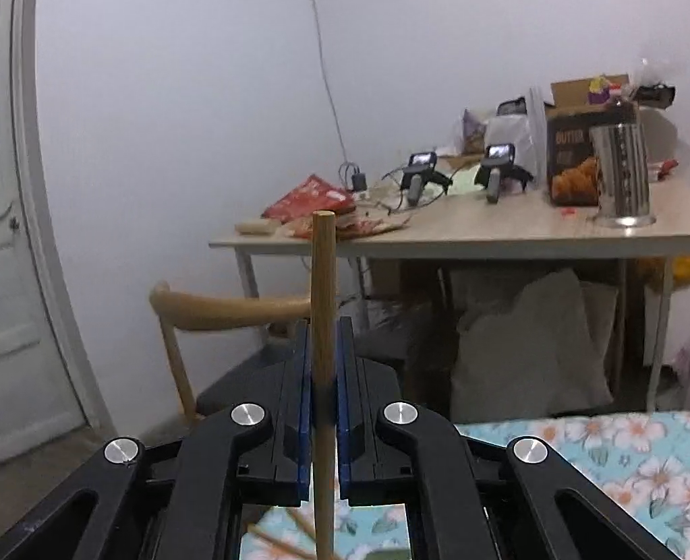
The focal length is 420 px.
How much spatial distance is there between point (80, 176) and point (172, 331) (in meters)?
0.812

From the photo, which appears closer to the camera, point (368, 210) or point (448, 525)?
point (448, 525)

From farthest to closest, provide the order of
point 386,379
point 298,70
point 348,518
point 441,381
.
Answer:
point 298,70
point 441,381
point 348,518
point 386,379

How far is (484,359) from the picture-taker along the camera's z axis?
3.730 feet

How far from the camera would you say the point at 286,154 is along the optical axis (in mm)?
2059

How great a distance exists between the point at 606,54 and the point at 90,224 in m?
2.234

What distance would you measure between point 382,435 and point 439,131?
2108 mm

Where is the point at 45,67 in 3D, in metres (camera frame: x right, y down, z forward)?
(-1.044, -0.705, 1.019)

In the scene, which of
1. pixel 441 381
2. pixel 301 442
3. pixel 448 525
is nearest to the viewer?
pixel 448 525

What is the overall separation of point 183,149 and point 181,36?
0.519 m

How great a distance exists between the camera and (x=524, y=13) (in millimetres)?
1524

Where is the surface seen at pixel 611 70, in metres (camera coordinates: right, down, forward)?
(1.208, -0.887, 1.394)

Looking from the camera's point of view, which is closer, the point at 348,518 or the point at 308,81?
the point at 348,518

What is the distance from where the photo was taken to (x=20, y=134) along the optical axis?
1.143 meters

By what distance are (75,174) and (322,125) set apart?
1465mm

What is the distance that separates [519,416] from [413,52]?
1.783 m

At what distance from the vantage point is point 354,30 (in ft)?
6.755

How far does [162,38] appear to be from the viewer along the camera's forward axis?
1390 mm

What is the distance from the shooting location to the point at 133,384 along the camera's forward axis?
4.661 feet

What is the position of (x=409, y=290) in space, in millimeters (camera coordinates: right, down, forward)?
(263, 43, 1678)

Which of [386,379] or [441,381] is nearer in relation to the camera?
[386,379]

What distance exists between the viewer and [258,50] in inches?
72.51

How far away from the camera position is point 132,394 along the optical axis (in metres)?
1.411
